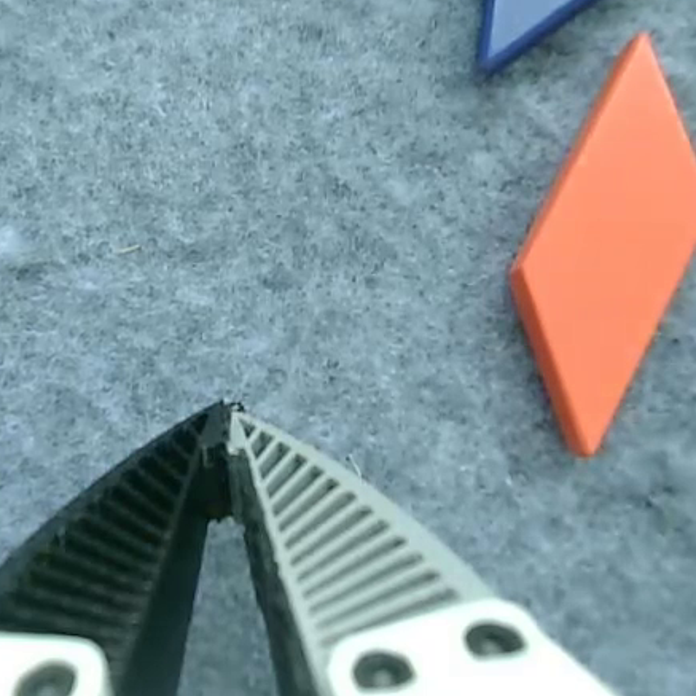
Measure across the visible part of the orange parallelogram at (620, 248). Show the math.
True size ≈ 2.6 cm
Endpoints: (541, 209), (680, 277)
Size in the image = √((680 - 541)² + (277 - 209)²) = 155 px
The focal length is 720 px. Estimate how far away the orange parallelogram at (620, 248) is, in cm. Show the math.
Distance from the camera = focal length · true size / size in the image = 720 · 2.6 / 155 = 12.1 cm
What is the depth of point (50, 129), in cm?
14.1
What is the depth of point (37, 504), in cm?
13.5
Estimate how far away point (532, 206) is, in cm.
13.4
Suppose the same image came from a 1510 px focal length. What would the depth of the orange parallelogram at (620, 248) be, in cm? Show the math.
Distance from the camera = focal length · true size / size in the image = 1510 · 2.6 / 155 = 25.3 cm
